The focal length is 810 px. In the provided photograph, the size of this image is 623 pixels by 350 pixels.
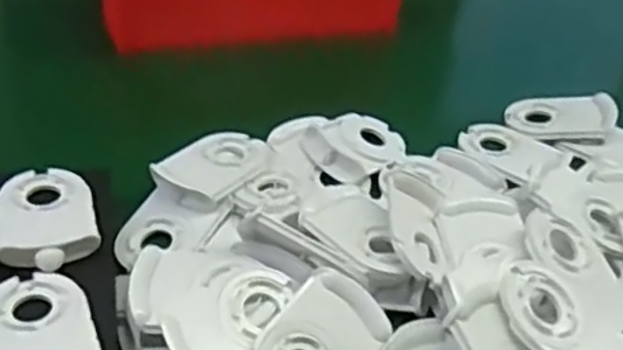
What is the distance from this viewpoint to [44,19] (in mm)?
1343

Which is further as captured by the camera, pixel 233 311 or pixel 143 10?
pixel 143 10

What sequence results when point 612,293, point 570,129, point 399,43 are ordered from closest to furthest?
point 612,293 < point 570,129 < point 399,43

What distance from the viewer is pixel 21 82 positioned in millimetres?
1383

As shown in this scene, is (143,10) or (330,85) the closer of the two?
(143,10)

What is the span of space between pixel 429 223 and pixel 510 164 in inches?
5.18

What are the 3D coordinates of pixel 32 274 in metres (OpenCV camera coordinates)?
(-0.160, 0.057, 0.457)

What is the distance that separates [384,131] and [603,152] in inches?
6.84

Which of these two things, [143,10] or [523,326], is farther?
[143,10]

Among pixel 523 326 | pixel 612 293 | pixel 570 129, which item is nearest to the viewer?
pixel 523 326

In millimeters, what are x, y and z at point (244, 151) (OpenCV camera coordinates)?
(-49, -18, 584)

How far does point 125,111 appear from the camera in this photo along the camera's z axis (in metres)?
1.51

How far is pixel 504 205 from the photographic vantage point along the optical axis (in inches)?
21.43

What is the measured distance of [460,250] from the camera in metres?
0.52

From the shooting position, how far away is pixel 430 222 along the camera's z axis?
0.53 metres

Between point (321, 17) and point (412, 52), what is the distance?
0.89 metres

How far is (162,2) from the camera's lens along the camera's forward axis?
681 mm

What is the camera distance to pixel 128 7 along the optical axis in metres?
0.68

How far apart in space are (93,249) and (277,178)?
146mm

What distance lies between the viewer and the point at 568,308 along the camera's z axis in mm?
469

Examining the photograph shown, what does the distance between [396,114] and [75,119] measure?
632 mm

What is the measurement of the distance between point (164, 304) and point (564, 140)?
372 mm

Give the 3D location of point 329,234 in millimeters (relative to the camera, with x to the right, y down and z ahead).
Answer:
(11, 37, 520)
